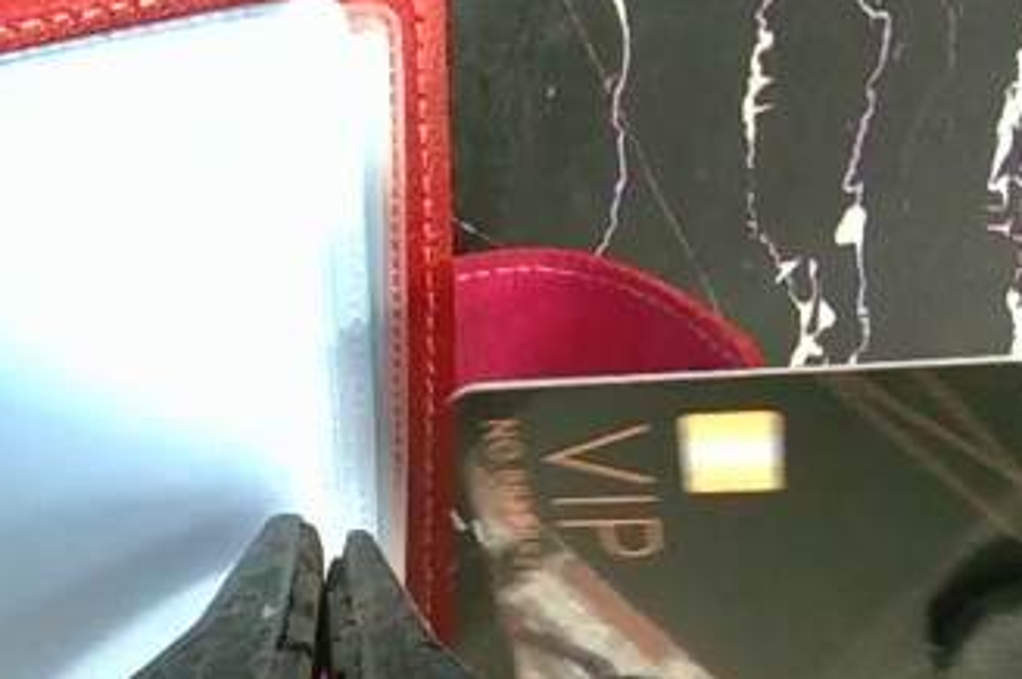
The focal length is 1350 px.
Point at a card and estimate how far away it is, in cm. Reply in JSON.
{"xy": [718, 521], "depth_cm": 13.8}
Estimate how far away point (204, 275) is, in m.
0.14
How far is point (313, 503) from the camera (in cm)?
15.9
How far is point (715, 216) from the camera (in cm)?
19.7
